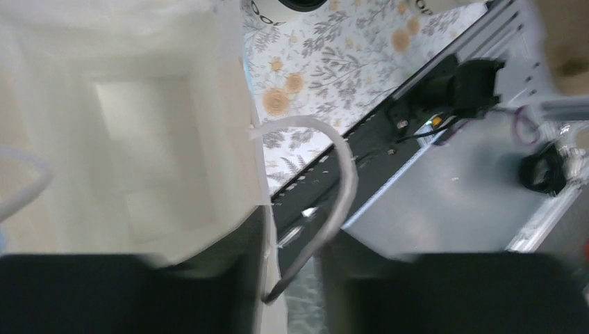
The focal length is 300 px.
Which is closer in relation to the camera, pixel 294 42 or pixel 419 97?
pixel 294 42

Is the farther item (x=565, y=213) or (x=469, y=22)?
(x=565, y=213)

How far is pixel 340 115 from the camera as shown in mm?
497

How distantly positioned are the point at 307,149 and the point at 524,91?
0.31 meters

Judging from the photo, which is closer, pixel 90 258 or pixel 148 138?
pixel 90 258

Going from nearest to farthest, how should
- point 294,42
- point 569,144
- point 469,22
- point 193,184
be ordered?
point 193,184 → point 294,42 → point 469,22 → point 569,144

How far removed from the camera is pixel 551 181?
0.70m

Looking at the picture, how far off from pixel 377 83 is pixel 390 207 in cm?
22.8

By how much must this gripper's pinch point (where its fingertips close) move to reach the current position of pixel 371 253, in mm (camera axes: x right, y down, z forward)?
(24, 5, -63)

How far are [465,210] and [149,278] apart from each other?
735 millimetres

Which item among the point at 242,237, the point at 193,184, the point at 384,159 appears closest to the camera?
the point at 242,237

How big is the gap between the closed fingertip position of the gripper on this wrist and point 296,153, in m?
0.33

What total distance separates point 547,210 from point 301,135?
0.75 metres

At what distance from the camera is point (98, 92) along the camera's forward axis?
36.7 centimetres

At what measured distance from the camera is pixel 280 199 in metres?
0.47

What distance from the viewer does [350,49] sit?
1.611ft

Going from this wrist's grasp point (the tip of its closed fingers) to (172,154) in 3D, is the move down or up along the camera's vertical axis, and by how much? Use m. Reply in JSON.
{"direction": "up", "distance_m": 0.040}

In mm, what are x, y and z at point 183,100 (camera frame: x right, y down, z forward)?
(-150, -93, 397)

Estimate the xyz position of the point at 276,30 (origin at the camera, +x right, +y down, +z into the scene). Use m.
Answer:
(-0.028, -0.204, 0.437)

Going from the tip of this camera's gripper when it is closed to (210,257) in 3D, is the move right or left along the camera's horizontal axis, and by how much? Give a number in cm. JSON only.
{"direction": "left", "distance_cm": 2.1}

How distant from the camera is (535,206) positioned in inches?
29.97

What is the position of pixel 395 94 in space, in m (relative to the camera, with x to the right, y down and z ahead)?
(0.180, -0.136, 0.538)

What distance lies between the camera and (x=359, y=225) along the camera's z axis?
537mm

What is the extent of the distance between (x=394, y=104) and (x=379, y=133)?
59 mm

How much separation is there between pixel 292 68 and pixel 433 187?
371mm

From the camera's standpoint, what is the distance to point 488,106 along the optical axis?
1.400ft

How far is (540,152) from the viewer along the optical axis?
72.5 centimetres
